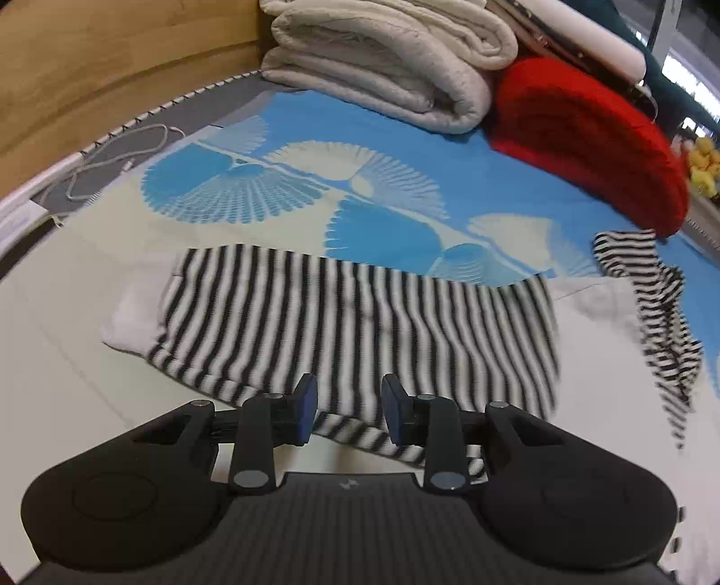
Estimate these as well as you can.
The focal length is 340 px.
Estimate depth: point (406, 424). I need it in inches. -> ~3.8 in
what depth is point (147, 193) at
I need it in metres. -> ~0.352 m
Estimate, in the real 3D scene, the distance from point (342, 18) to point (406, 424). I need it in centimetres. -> ~73.6 cm
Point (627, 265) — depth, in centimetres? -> ~40.2 cm
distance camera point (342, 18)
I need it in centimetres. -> ~50.3 cm
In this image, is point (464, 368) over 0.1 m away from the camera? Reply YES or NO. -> YES
